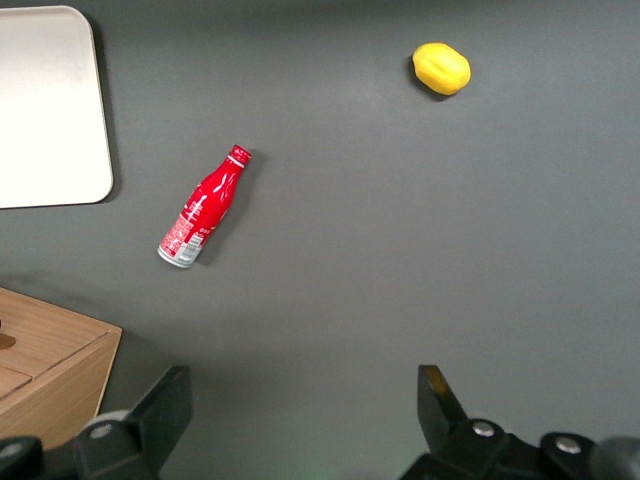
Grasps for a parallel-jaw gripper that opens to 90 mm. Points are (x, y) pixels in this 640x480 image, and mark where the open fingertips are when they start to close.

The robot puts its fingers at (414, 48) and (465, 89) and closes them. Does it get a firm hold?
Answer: Yes

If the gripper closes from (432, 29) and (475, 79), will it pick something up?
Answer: No

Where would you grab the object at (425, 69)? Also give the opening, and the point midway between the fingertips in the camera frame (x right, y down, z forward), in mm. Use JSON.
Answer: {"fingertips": [[422, 96], [457, 47]], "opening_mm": 79, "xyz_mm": [158, -232, 528]}

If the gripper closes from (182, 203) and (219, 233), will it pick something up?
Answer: Yes

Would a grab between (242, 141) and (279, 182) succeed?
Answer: No

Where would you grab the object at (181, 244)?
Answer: [[188, 191], [231, 219]]

